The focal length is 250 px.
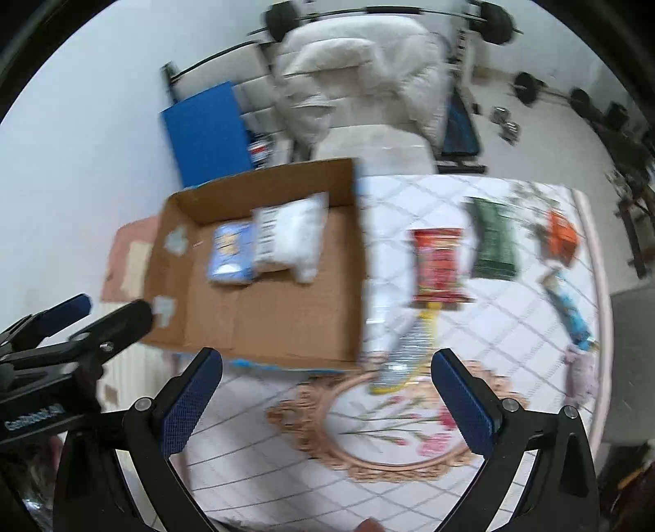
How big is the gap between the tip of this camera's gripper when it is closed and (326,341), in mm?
207

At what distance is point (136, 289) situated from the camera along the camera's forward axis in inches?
17.53

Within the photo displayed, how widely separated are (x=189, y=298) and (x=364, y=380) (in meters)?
0.319

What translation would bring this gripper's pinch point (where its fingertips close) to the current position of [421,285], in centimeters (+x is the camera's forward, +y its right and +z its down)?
(17.8, 12.2, -2.7)

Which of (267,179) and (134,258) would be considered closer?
(267,179)

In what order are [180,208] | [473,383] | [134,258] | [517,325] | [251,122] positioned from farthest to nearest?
[251,122]
[134,258]
[180,208]
[517,325]
[473,383]

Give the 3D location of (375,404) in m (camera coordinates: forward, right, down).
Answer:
(0.302, 0.067, 0.170)

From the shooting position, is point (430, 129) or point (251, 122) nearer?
point (430, 129)

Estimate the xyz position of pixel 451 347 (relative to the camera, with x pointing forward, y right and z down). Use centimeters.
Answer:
(29.9, 17.0, 9.4)

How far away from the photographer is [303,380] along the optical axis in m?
0.331

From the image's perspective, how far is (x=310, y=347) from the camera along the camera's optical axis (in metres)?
0.333

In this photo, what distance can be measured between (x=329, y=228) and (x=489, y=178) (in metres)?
0.296

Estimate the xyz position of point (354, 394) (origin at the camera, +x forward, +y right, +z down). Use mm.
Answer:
(311, 39, 156)

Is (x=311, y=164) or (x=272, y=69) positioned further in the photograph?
(x=272, y=69)

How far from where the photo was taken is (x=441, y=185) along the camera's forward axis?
35.7cm

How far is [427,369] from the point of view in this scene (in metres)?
0.299

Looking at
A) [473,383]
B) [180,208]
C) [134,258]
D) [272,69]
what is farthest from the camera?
[272,69]

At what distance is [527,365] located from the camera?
26.3 cm

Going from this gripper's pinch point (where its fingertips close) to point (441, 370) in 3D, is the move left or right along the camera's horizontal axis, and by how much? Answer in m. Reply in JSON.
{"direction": "right", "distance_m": 0.049}

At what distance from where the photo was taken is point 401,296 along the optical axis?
0.331 metres

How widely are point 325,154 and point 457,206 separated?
0.561 metres

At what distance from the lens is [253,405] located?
1.100 ft

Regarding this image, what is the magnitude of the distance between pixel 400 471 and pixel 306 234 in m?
0.360

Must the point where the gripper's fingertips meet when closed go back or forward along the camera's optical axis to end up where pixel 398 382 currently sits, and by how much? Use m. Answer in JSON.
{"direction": "forward", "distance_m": 0.164}

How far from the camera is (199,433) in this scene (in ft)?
1.113

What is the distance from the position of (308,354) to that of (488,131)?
160.8 cm

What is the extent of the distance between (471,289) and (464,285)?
0.013 meters
